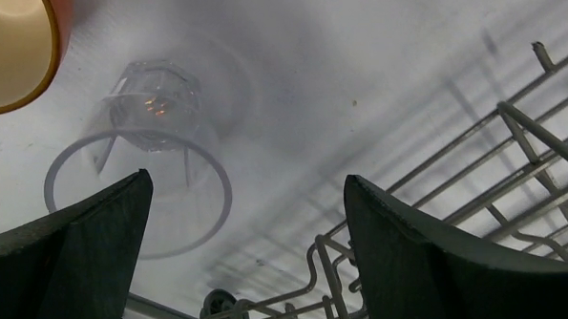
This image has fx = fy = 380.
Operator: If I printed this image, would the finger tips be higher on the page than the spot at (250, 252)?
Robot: Yes.
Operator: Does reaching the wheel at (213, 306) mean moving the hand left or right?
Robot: Relative to the gripper, the wheel at (213, 306) is on the left.
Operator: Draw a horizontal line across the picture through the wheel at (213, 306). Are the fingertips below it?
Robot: No.
